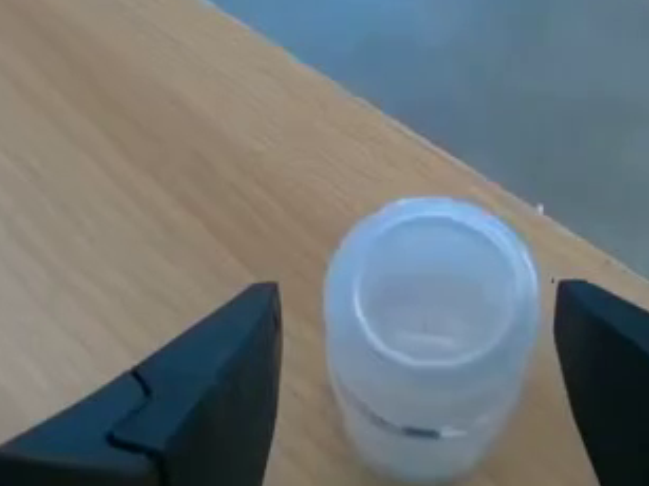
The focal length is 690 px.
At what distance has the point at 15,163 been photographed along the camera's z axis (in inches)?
7.36

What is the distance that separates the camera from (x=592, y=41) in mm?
1414

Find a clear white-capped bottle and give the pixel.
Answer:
(430,337)

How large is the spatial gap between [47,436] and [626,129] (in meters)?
1.40

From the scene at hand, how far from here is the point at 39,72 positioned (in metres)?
0.20

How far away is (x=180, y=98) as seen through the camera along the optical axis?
0.19 metres

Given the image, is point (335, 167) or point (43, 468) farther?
point (335, 167)

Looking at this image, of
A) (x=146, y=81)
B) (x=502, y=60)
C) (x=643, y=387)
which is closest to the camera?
(x=643, y=387)

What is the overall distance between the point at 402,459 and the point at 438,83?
1344 mm

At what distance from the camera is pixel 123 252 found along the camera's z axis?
0.557 feet

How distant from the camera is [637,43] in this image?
1400 millimetres

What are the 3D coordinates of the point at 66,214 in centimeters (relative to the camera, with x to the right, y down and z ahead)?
(-6.5, -0.8, 17.7)

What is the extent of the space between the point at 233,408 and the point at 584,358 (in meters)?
0.05

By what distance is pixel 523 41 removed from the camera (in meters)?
1.43

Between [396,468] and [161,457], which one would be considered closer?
[161,457]

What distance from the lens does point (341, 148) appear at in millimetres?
177

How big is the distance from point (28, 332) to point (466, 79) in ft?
4.38

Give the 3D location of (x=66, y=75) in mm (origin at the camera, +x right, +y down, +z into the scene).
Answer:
(-75, -49, 200)
